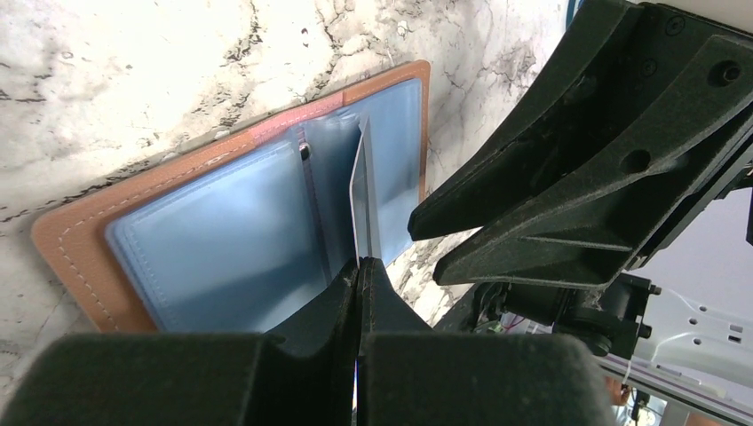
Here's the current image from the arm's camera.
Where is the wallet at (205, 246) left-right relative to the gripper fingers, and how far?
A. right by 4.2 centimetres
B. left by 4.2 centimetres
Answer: B
